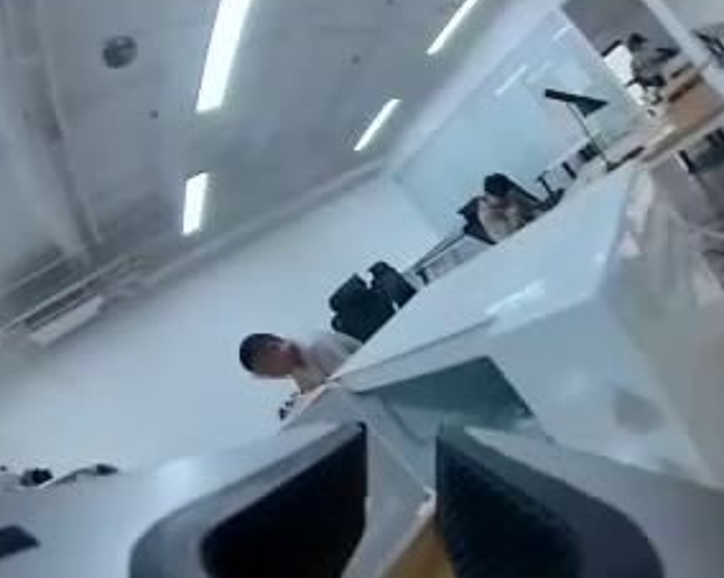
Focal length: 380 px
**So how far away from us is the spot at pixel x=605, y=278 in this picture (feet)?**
Approximately 0.7 ft.

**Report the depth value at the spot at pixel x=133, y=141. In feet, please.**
11.2 ft or so.

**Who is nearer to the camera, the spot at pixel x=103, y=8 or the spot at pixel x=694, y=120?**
the spot at pixel x=694, y=120

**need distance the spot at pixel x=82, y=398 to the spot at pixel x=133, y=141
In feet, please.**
Best guess: 9.8 ft.

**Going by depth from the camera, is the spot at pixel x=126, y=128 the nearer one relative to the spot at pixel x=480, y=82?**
yes

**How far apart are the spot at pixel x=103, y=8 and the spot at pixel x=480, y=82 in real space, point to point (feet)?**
I get 15.2 ft.

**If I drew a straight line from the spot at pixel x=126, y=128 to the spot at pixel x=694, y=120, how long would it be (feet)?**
They're about 13.8 ft apart.

